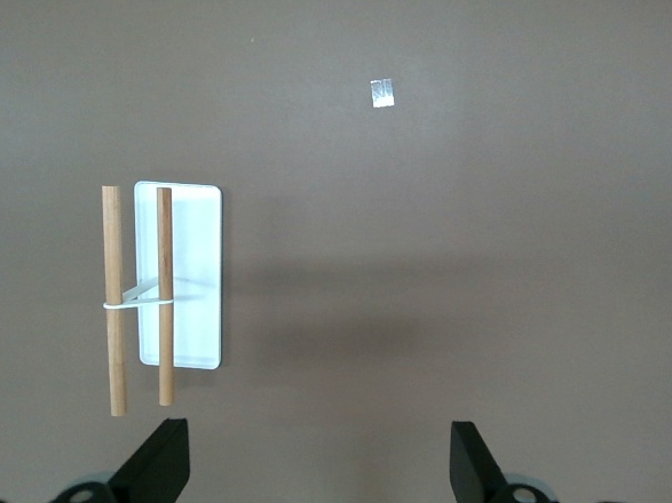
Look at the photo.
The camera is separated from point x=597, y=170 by 0.528 metres.
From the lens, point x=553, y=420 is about 0.585 metres away.
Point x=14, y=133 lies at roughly 0.555 metres from the camera.
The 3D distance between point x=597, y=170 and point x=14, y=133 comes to 0.713 metres.
